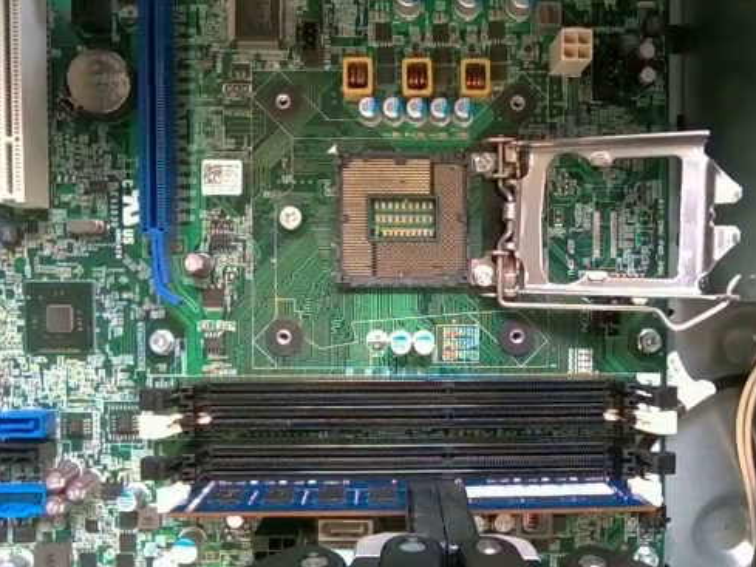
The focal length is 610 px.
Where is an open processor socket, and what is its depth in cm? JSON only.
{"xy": [401, 221], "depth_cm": 19.6}
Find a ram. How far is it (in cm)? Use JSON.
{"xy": [302, 495], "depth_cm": 18.4}
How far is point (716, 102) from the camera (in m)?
0.186
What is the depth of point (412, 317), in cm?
19.8
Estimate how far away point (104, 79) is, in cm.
18.8
